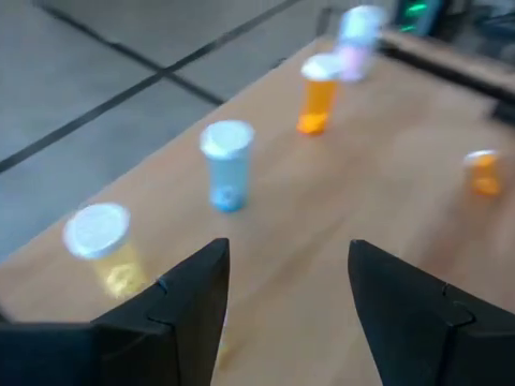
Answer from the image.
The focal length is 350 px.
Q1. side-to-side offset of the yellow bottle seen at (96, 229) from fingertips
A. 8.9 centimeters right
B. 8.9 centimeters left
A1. B

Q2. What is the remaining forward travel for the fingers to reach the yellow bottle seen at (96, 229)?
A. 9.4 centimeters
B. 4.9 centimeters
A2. B

